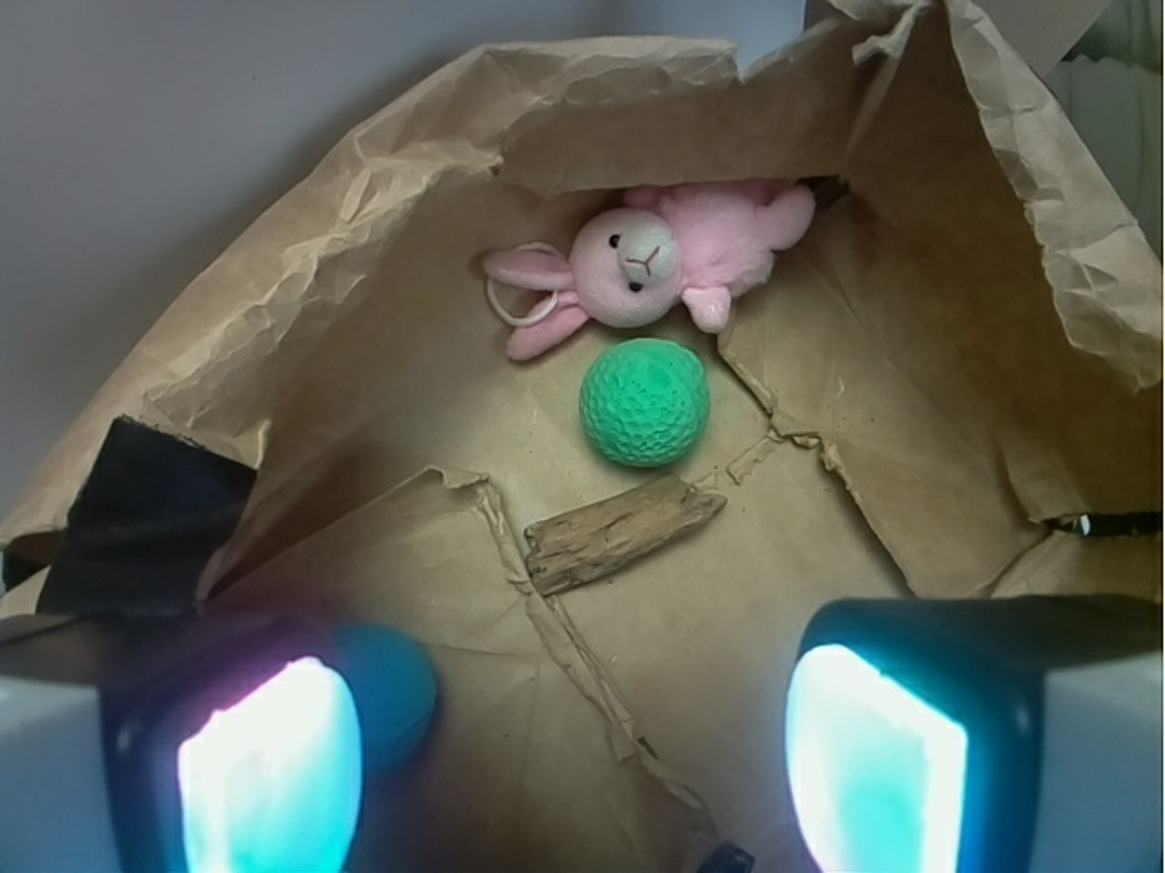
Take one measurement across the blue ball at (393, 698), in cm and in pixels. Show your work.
Physical span ≈ 3.6 cm
Opposite edges: (375, 626), (409, 756)
Span in the image = √((409 − 375)² + (756 − 626)²) = 134 px
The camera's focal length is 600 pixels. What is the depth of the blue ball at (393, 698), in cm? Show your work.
Depth = focal length × physical span ÷ span in the image = 600 × 3.6 ÷ 134 = 16.1 cm
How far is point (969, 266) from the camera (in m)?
0.181
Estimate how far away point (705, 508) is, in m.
0.186
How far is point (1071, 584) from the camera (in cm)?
17.7
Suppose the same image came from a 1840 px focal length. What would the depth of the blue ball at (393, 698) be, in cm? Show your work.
Depth = focal length × physical span ÷ span in the image = 1840 × 3.6 ÷ 134 = 49.4 cm
